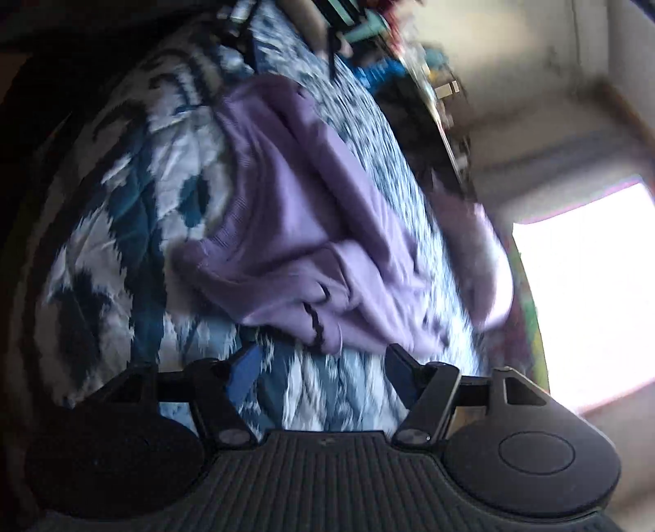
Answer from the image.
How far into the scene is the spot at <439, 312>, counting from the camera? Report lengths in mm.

785 millimeters or so.

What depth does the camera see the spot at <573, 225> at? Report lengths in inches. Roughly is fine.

The camera is 60 inches from the spot at <573, 225>.

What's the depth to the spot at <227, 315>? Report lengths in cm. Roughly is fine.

Close to 18 centimeters.

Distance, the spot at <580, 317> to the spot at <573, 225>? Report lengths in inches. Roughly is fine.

Just about 24 inches.

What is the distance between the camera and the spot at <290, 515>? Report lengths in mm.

The depth is 38 millimeters.

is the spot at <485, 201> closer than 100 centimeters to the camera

nope

